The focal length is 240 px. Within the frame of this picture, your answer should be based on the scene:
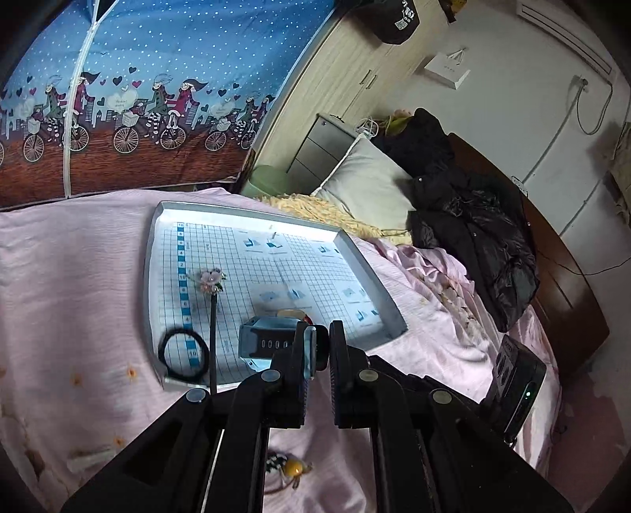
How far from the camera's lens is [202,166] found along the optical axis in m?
0.842

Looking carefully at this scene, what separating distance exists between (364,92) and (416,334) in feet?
3.995

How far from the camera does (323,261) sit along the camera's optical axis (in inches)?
16.95

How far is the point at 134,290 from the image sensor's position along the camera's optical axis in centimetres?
20.9

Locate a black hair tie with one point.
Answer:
[184, 353]

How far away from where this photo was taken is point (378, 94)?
3.530 feet

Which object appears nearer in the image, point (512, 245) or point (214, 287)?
point (214, 287)

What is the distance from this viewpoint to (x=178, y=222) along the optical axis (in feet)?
1.024

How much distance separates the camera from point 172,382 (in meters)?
0.154

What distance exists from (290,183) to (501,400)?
1106 millimetres

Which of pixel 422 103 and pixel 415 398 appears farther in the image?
pixel 422 103

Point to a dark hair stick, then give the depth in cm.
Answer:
(213, 335), 21.1 cm

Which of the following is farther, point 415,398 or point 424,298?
point 424,298

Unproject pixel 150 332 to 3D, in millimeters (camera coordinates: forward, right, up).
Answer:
(176, -151, -60)

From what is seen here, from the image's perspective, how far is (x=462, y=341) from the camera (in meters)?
0.439

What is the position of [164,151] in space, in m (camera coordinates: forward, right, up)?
(0.655, -0.532, 0.400)

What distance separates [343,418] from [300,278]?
307 mm

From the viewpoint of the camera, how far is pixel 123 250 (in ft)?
0.742

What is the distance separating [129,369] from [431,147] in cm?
116.8
